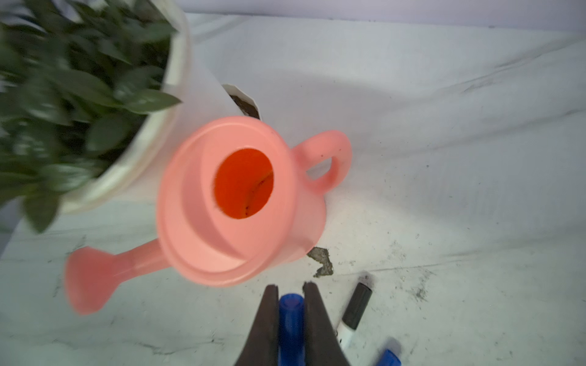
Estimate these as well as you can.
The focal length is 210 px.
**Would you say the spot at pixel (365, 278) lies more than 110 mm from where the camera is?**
Yes

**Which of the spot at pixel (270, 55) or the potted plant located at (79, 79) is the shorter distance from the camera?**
The potted plant located at (79, 79) is nearer the lens.

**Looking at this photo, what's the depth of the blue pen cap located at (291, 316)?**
About 76 mm.

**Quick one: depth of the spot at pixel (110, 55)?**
Close to 111 mm.

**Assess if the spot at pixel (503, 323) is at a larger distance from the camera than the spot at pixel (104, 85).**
Yes

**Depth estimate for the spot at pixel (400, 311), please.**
About 179 mm from the camera.

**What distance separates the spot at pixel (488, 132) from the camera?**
About 191 mm from the camera.

